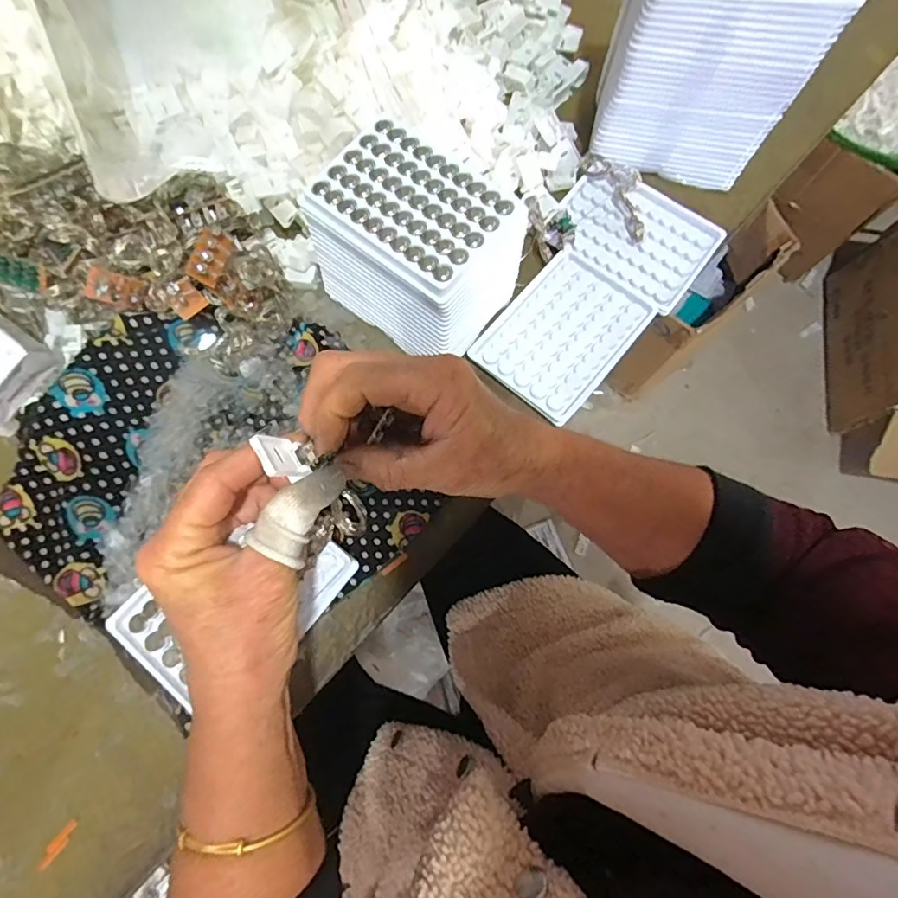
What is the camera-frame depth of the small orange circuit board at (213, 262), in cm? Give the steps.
Edges: (222, 233), (197, 282)
Actual size across the view: about 4.0 cm
Size in the image = sqrt((222 - 197)^2 + (282 - 233)^2) = 55 px
Focal length: about 520 px
Distance from the camera = focal length * actual size / size in the image = 520 * 4.0 / 55 = 37.8 cm
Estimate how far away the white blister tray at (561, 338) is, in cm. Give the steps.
Edges: (607, 280), (514, 394)
Actual size across the view: about 11.8 cm
Size in the image = sqrt((607 - 514)^2 + (394 - 280)^2) = 147 px
Distance from the camera = focal length * actual size / size in the image = 520 * 11.8 / 147 = 41.7 cm
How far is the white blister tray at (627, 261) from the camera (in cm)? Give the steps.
Edges: (570, 190), (698, 276)
Actual size across the view: about 13.2 cm
Size in the image = sqrt((698 - 570)^2 + (276 - 190)^2) = 154 px
Distance from the camera = focal length * actual size / size in the image = 520 * 13.2 / 154 = 44.6 cm
